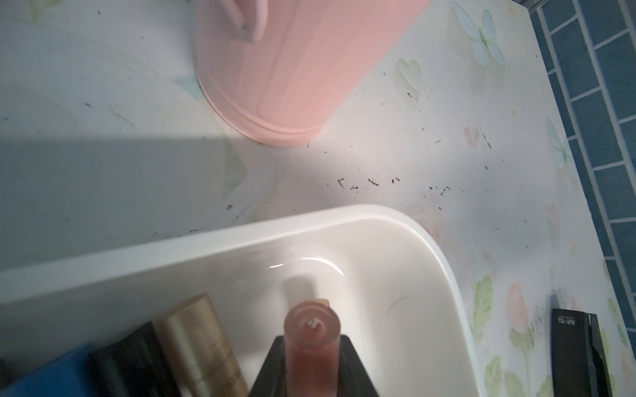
Pixel (520,149) has a depth from the camera of 30.3 centimeters.
The camera sees pixel (227,118) at a depth of 12.8 centimeters.
The distance from pixel (227,118) to pixel (520,149) is 37.8 centimeters.
Seen from the camera, pixel (357,315) lies at a depth of 14.9 centimeters.
In camera coordinates, pixel (452,330) has a depth of 10.1 centimeters.
From the viewpoint of this photo, pixel (100,43) is 11.2 centimeters away.
